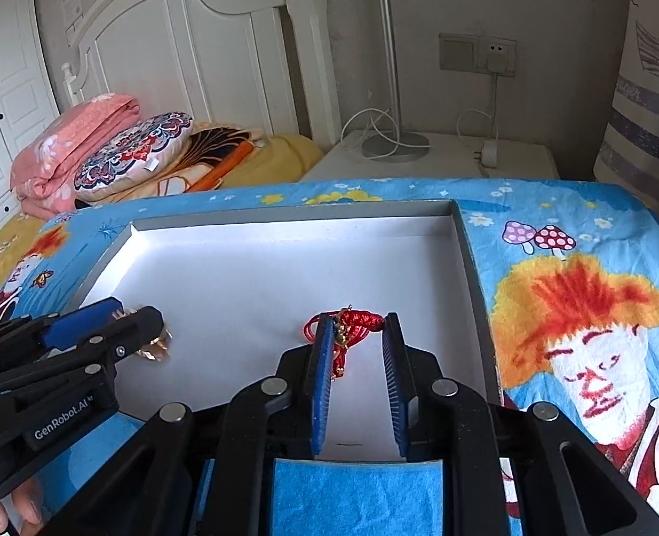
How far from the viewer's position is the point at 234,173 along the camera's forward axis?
72.0cm

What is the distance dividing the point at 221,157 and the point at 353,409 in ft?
2.375

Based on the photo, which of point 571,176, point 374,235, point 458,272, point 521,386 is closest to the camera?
point 521,386

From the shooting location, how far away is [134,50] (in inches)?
33.06

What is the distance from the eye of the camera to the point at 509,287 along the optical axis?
0.621 ft

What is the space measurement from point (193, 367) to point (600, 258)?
296mm

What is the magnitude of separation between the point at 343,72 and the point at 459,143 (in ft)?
1.094

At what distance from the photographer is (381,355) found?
17.2 cm

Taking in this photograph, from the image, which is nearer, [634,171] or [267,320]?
[267,320]

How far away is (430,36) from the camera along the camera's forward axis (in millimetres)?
565

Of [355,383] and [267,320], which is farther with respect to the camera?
[267,320]

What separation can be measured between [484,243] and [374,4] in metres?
0.663

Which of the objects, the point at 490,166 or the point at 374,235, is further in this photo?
the point at 490,166

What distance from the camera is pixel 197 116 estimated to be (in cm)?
93.5

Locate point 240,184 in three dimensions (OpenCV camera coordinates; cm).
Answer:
(-19.7, -18.0, 68.7)

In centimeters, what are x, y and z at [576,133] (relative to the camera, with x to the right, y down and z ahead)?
(56.7, -30.4, 55.3)

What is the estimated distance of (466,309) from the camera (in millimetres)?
172

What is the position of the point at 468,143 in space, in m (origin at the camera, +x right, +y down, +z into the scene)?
(0.306, -0.273, 0.646)

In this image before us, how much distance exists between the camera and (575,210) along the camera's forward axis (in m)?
0.231

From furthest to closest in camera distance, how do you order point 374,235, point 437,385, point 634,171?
1. point 634,171
2. point 374,235
3. point 437,385

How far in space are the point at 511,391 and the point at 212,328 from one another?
0.181m

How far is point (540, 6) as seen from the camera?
40.5 centimetres

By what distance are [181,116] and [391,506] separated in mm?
916
